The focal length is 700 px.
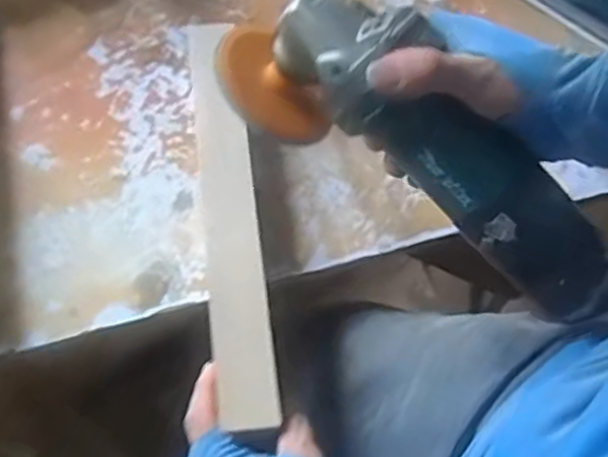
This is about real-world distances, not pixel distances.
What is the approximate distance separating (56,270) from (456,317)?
31.2 cm

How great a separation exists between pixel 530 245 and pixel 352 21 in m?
0.172

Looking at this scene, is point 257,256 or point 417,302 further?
point 417,302

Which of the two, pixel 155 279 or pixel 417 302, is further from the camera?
pixel 417 302

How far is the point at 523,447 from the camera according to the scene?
0.378 m

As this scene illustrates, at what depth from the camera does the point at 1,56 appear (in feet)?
2.062

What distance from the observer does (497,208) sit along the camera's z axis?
1.394 ft

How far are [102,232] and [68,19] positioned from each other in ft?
0.774

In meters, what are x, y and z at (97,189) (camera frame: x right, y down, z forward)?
(-0.172, -0.033, 0.578)

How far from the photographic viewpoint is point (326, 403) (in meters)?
0.566

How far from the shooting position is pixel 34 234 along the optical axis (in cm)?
55.0

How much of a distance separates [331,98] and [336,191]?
17.4 cm

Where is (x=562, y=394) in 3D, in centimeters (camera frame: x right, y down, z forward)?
(14.2, 9.1, 39.4)

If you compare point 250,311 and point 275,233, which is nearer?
point 250,311

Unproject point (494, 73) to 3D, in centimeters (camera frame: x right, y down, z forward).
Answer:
(10.5, -8.5, 38.5)

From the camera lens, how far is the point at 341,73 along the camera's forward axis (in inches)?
15.95

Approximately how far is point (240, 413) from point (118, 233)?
192mm

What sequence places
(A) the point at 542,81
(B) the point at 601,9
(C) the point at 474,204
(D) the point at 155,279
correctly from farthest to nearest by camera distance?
1. (B) the point at 601,9
2. (D) the point at 155,279
3. (C) the point at 474,204
4. (A) the point at 542,81

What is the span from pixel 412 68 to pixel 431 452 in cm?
24.4

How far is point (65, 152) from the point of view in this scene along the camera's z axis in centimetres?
59.1

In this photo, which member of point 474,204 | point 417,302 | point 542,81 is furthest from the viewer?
point 417,302

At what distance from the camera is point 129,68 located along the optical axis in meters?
0.634

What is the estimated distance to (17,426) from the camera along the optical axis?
0.991 metres
